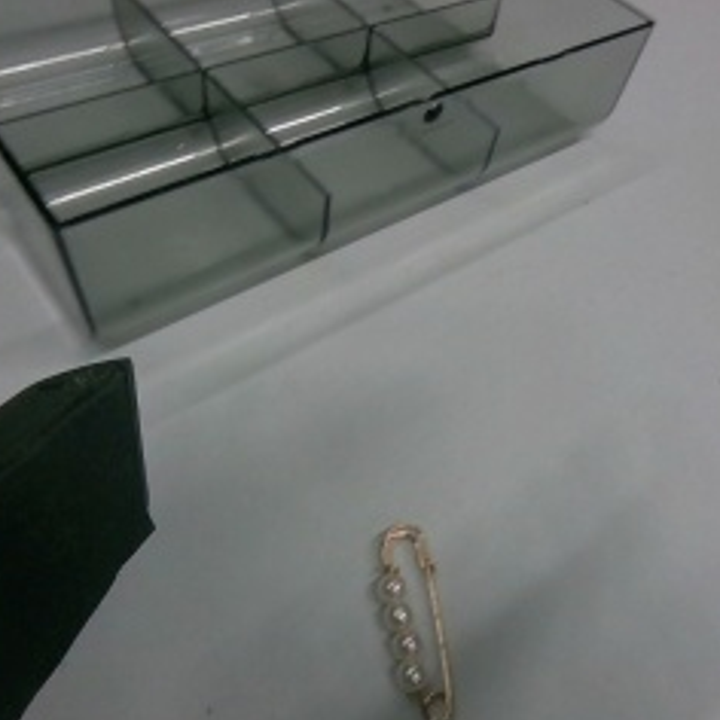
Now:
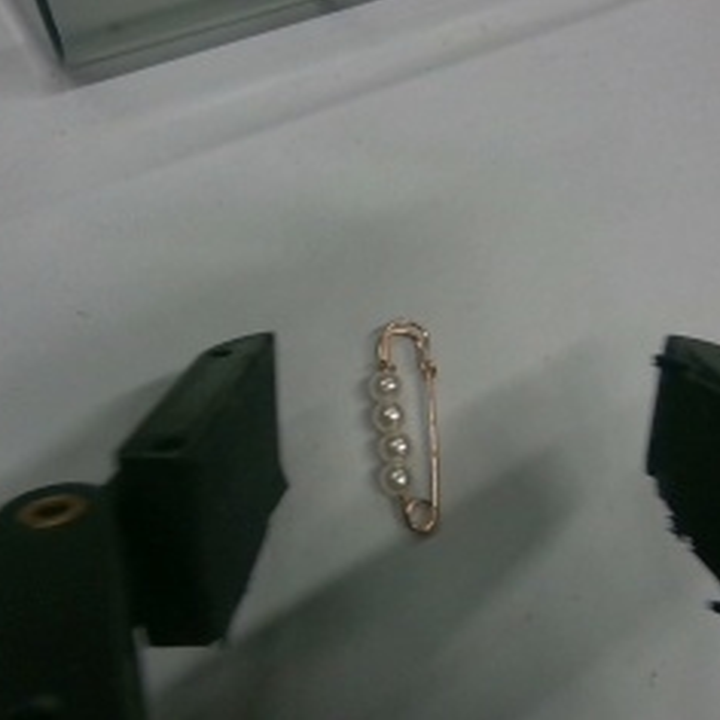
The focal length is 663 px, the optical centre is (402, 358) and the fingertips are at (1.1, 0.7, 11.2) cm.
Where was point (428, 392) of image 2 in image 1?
[430, 587]
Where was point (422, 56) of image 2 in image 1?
[391, 286]
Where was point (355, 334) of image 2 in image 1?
[358, 541]
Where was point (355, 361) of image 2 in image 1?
[362, 567]
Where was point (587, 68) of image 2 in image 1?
[531, 277]
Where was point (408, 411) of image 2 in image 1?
[415, 610]
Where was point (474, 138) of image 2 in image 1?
[443, 351]
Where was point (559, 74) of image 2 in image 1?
[509, 286]
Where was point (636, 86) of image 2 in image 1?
[574, 287]
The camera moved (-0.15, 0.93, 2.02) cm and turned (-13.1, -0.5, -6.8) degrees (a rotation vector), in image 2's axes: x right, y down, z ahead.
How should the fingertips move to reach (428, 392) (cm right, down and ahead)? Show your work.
Match in image 1: (430, 587)
Lens distortion: small
With the camera's turn undone = (430, 587) rotated by (13.1, 0.5, 6.8) degrees = (417, 429)
Parallax in y = 429 - 392 = 37 px
Pixels from centre = 429 - 358 = 71 px
Depth = (focal length * move down - pixels from centre * move ahead) / parallax = (663 * 0.93 - 71 * 2.02) / 37 = (616.59 - 143.42) / 37 = 473.17 / 37 = 12.8 cm
Right of the camera = (x - centre x) * depth / focal length = (428 - 402) * 12.8 / 663 = 0.5 cm
Down from the camera = (y - centre y) * depth / focal length = (392 - 358) * 12.8 / 663 = 0.7 cm
Offset = (right, down, depth) - fingertips = (0.5, 0.7, 12.8) - (1.1, 0.7, 11.2) = (-0.6, 0.0, 1.6) cm
Between the fingers? maybe
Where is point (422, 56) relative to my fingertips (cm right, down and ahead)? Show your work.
Match in image 1: (391, 286)
Lens distortion: small
With the camera's turn undone = (391, 286) rotated by (13.1, 0.5, 6.8) degrees = (415, 126)
Parallax in y = 126 - 56 = 70 px
Pixels from centre = 126 - 358 = -232 px
Depth = (focal length * move down - pixels from centre * move ahead) / parallax = (663 * 0.93 - (-232) * 2.02) / 70 = (616.59 - (-468.64)) / 70 = 1085.23 / 70 = 15.5 cm
Right of the camera = (x - centre x) * depth / focal length = (422 - 402) * 15.5 / 663 = 0.5 cm
Down from the camera = (y - centre y) * depth / focal length = (56 - 358) * 15.5 / 663 = -7.1 cm
Offset = (right, down, depth) - fingertips = (0.5, -7.1, 15.5) - (1.1, 0.7, 11.2) = (-0.6, -7.8, 4.3) cm
Between the fingers? no
